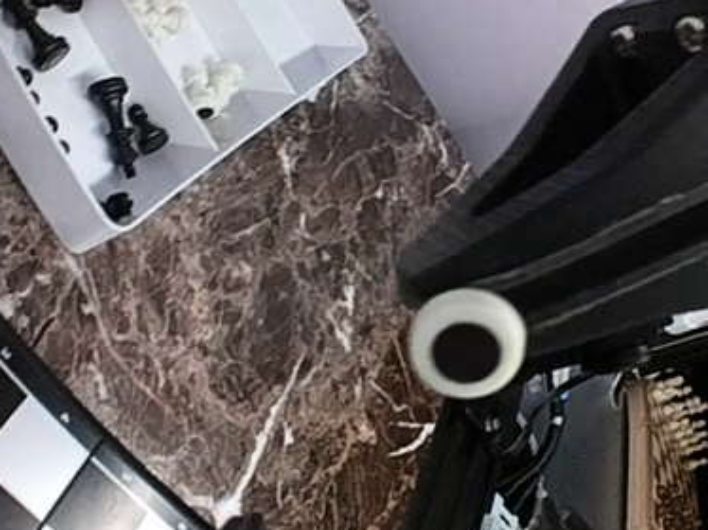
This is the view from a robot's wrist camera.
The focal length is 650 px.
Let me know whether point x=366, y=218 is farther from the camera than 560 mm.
No.

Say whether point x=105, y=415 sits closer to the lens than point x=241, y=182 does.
Yes.

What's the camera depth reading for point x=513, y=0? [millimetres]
561 mm.

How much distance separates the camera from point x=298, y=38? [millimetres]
427 mm.

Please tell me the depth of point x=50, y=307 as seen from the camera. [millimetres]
242 mm.

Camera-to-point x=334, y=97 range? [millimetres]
447 mm.

